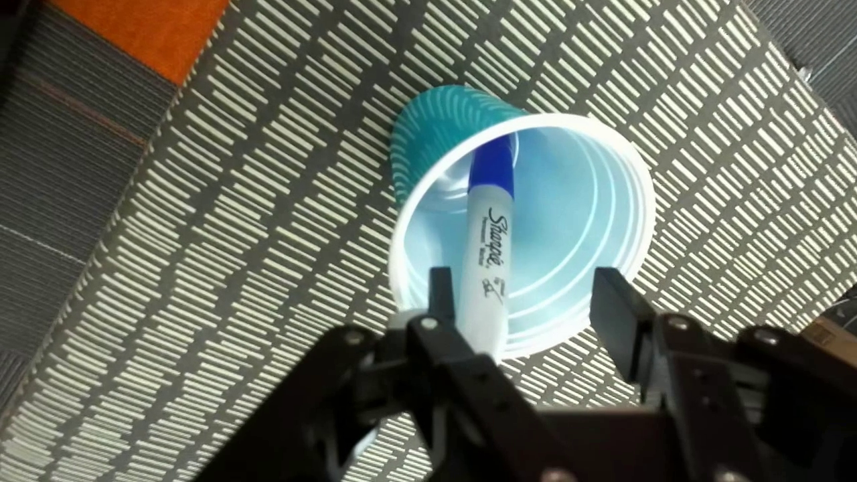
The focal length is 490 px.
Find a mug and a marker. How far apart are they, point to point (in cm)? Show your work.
Mug: at (562, 221), depth ~ 20.8 cm
Marker: at (491, 233), depth ~ 20.0 cm
Offset in the image plane ~ 3.2 cm
Depth offset = 20.8 - 20.0 = 0.8 cm
Straight-line distance = sqrt(offset in the image plane**2 + depth offset**2) = sqrt(3.2**2 + 0.8**2) = 3.3 cm
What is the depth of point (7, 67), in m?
0.664
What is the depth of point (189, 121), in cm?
23.8
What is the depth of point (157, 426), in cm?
32.0
